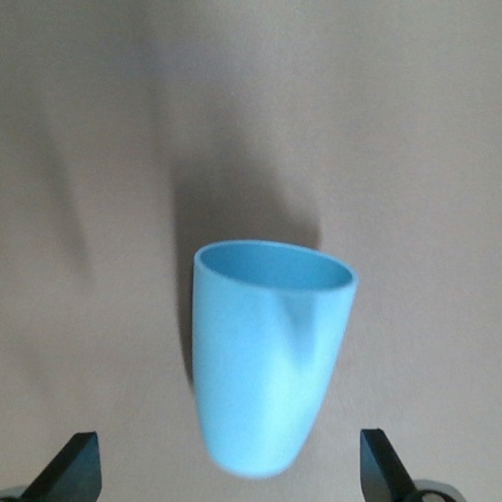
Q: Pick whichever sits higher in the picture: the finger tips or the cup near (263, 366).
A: In the picture, the cup near (263, 366) appears higher than the finger tips.
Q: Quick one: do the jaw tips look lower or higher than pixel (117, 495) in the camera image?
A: In the camera image, the jaw tips appear higher than pixel (117, 495).
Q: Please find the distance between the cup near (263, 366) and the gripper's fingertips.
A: Something like 3.6 cm.
